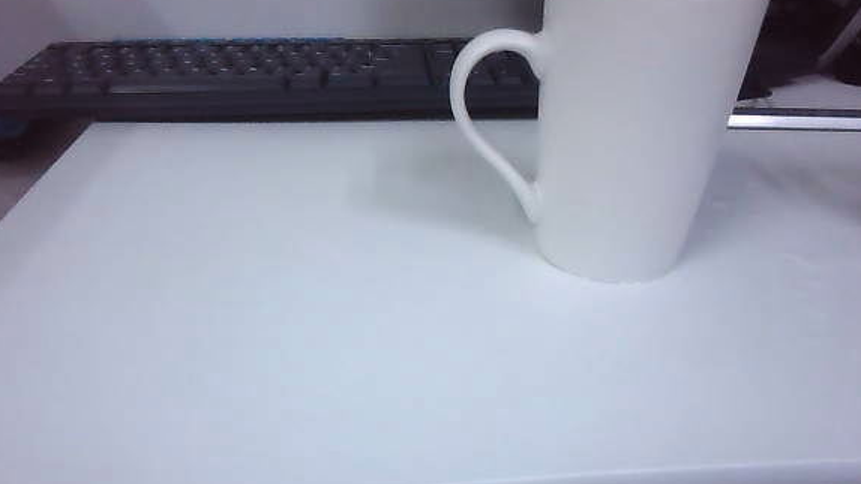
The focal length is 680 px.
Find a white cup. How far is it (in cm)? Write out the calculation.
Location: (639, 111)
Endpoints: (459, 53), (722, 141)
Apparent size = √((722 - 459)² + (141 - 53)²) = 277 px
Real size ≈ 11.2 cm
Distance from the camera = focal length · real size / apparent size = 680 · 11.2 / 277 = 27.5 cm
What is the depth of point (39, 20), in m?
0.54
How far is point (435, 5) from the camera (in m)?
0.56
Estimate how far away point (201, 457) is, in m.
0.22
